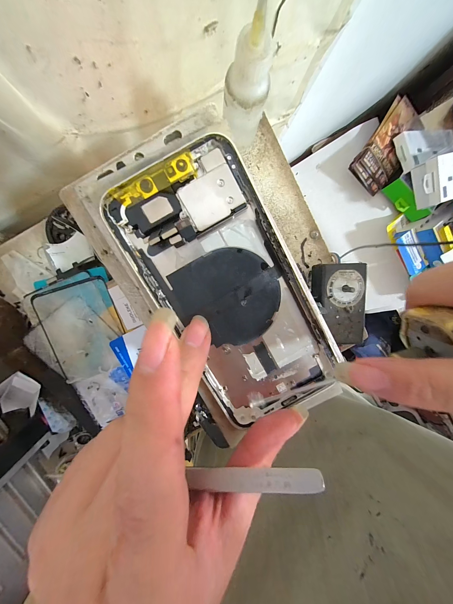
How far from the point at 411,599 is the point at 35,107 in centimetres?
46.8

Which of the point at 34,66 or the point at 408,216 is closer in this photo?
the point at 34,66

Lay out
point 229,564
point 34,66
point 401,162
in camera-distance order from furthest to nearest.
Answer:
point 401,162 > point 34,66 > point 229,564

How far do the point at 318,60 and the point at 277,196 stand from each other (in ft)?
0.898

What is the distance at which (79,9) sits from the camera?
14.5cm

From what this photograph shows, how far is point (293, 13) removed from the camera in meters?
0.226

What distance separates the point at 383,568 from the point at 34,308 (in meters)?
0.368

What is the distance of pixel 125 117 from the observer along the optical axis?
0.765 ft

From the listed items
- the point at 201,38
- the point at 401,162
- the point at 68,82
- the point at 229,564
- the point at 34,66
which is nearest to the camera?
the point at 229,564

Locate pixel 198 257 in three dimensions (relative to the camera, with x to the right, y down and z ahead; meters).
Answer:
(-0.015, -0.024, 0.111)

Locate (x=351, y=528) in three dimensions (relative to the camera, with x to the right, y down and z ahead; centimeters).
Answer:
(10.8, 19.5, 18.2)

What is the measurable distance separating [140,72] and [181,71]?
1.83 inches

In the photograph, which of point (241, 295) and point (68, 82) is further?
point (68, 82)

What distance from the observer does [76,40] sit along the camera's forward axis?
15.9cm

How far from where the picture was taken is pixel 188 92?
24.5 centimetres

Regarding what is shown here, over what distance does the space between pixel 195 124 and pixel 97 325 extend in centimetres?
20.1

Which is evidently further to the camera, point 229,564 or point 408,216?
point 408,216

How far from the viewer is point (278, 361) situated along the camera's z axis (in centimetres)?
12.4

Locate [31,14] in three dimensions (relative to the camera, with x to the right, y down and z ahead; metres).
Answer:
(-0.126, -0.185, 0.135)

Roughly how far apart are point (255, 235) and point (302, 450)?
0.257 meters

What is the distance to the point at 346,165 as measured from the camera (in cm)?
63.4

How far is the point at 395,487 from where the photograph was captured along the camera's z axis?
0.619ft

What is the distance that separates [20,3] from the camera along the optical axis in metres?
0.130
